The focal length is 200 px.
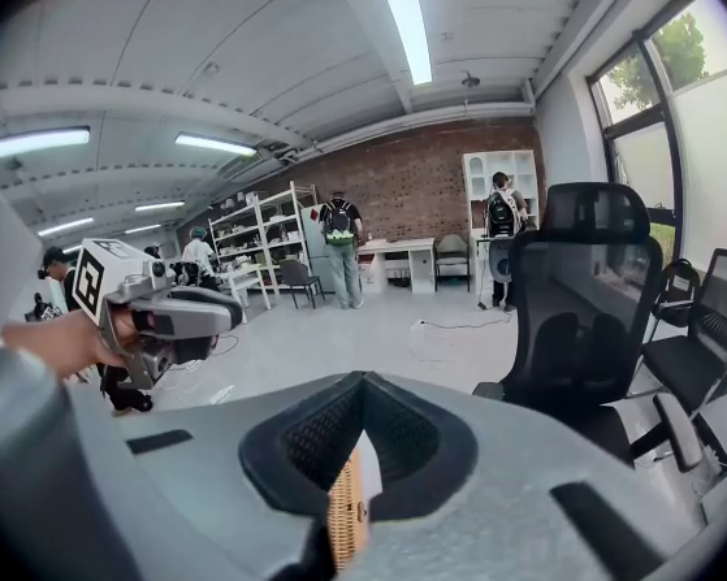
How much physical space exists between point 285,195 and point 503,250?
11.578ft

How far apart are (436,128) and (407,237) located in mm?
1921

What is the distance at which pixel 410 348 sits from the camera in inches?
69.56

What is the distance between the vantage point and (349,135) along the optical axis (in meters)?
2.614

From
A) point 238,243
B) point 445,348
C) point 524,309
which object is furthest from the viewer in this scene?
point 238,243

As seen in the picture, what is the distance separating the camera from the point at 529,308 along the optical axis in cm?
52.8

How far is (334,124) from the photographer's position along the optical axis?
9.219ft

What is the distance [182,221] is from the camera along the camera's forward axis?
5218 millimetres

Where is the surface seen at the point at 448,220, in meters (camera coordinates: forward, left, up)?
(2.977, -1.402, 1.145)

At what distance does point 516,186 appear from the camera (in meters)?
2.177

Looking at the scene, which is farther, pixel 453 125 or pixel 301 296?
pixel 301 296

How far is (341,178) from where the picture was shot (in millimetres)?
3364

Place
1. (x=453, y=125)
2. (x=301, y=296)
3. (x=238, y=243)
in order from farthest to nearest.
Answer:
1. (x=238, y=243)
2. (x=301, y=296)
3. (x=453, y=125)

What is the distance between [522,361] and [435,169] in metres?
3.172

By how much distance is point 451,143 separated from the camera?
2.485 metres

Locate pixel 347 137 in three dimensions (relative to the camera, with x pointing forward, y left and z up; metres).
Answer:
(2.639, 0.250, 2.473)

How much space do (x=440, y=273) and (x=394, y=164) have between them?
2050mm

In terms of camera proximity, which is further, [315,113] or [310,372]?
[315,113]

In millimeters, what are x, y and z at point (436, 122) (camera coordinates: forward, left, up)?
(2382, -1172, 2632)

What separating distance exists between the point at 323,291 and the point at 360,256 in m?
1.045

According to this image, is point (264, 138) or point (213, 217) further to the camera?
point (213, 217)

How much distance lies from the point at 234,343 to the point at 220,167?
3.625 metres

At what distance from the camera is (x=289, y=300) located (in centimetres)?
360.6
